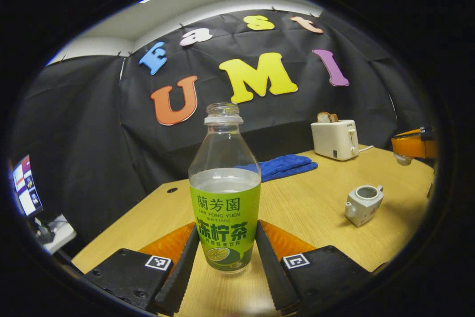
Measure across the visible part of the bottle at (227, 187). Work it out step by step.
True size ≈ 5.5 cm
Edge pixels: (190, 192), (260, 183)
Size in pixels = sqrt((260 - 190)^2 + (192 - 183)^2) = 71 px
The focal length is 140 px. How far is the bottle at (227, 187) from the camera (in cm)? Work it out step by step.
Distance from the camera = focal length * true size / size in pixels = 140 * 5.5 / 71 = 10.8 cm
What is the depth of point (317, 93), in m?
0.581
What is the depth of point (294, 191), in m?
0.369
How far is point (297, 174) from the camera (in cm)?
47.2
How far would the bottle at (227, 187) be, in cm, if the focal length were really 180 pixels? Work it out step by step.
Distance from the camera = focal length * true size / size in pixels = 180 * 5.5 / 71 = 13.9 cm
